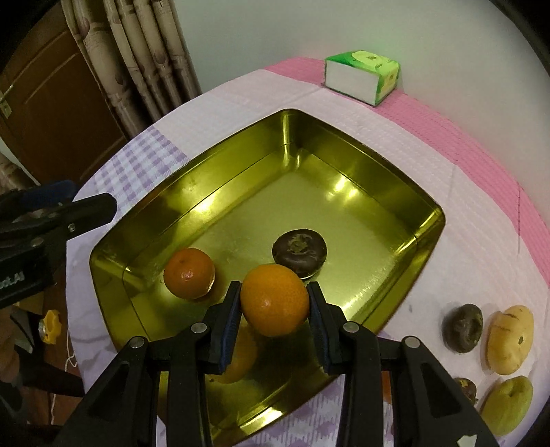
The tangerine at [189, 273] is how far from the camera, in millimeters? 136 mm.
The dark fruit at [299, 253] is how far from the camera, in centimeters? 14 cm.
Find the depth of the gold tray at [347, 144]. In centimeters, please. 16 cm.
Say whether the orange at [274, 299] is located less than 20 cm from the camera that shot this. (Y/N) Y.
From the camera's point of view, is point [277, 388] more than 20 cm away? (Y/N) N.
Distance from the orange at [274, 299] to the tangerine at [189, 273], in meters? 0.07 m.
